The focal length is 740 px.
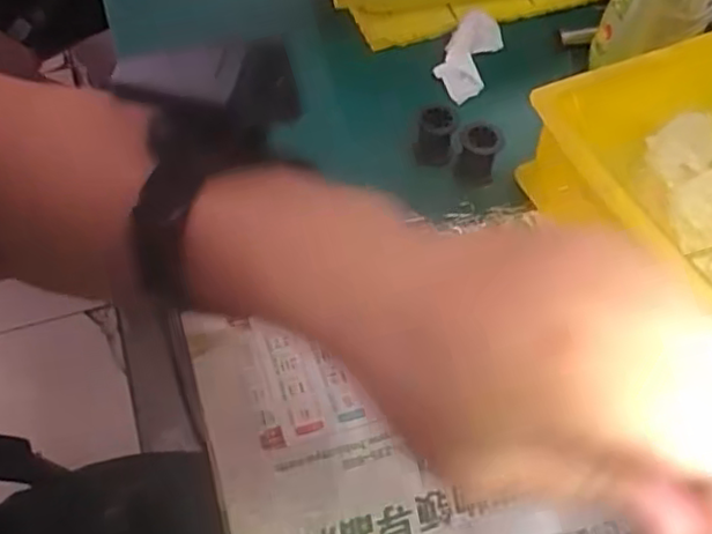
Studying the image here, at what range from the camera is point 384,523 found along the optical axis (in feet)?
1.182

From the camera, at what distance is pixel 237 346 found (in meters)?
0.406

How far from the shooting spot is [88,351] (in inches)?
47.93

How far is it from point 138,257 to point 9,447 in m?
0.312

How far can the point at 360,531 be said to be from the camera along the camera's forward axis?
358 mm

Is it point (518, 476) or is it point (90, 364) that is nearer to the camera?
point (518, 476)

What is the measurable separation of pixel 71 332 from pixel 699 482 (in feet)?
3.903

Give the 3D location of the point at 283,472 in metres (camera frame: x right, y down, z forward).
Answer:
(-0.036, 0.101, 0.370)

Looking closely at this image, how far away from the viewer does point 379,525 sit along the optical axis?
0.360 m

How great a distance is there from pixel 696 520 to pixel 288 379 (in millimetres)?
239

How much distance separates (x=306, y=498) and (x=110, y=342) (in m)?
0.938

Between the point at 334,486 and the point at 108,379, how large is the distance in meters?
0.882

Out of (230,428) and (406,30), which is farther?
(406,30)

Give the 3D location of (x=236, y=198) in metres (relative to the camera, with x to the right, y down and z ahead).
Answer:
(-0.042, -0.024, 0.259)

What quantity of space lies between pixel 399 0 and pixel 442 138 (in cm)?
12.8

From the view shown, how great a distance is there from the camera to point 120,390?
1162 millimetres

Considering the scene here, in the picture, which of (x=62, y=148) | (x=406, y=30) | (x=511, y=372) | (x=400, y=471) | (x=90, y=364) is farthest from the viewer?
(x=90, y=364)

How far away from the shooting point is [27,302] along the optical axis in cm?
124.4

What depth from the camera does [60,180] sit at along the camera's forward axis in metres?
0.314

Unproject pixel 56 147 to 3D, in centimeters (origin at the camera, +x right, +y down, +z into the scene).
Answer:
(-12.7, -5.1, 31.4)

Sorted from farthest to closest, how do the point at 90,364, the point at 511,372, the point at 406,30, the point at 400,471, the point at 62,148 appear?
the point at 90,364, the point at 406,30, the point at 400,471, the point at 62,148, the point at 511,372

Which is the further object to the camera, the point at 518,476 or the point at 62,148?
the point at 62,148

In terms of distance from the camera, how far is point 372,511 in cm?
36.3
